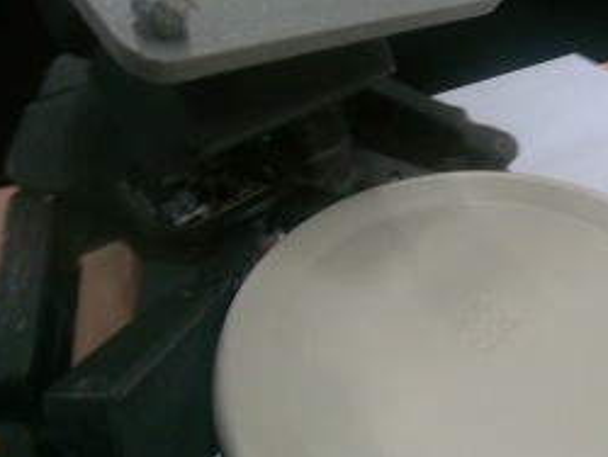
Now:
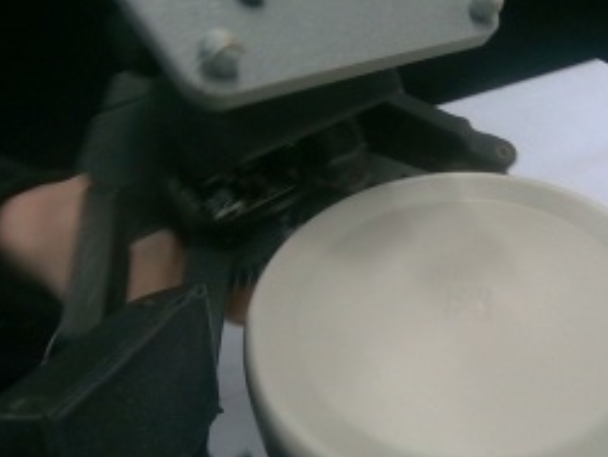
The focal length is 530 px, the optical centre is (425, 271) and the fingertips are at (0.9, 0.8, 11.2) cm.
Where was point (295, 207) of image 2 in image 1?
[271, 211]
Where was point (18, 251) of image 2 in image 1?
out of view
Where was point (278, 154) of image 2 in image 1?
[249, 148]
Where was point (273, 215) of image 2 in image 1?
[246, 220]
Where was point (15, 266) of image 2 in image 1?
out of view
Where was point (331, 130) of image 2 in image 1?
[311, 120]
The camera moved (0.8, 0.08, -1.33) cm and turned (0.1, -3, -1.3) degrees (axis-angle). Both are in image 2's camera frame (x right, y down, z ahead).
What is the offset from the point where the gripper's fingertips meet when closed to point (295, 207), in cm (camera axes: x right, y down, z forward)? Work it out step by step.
Same point in image 1: (271, 211)
Lens distortion: small
With the camera's turn undone = (271, 211) rotated by (-0.1, 3, 1.3) degrees = (302, 210)
Disparity in x = 302 − 295 = 7 px, too small to triangulate
Depth by eye ≈ 12.2 cm
Right of the camera = (x − centre x) × depth / focal length = (295 − 425) × 12.2 / 530 = -3.0 cm
Down from the camera = (y − centre y) × depth / focal length = (207 − 271) × 12.2 / 530 = -1.5 cm
From the fingertips = (right, down, depth) − fingertips = (-3.0, -1.5, 12.2) − (0.9, 0.8, 11.2) = (-3.9, -2.3, 1.0) cm
Would closing now pinch that exact spot? no
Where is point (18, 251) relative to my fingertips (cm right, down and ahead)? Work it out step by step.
Same point in image 1: out of view, so can't triangulate
Depth by eye ≈ 18.9 cm
Right of the camera ≈ -14.7 cm
Down from the camera ≈ -0.7 cm
From the fingertips = (right, down, depth) − fingertips = (-14.7, -0.7, 18.9) − (0.9, 0.8, 11.2) = (-15.6, -1.5, 7.7) cm
Would closing now pinch that exact spot? no
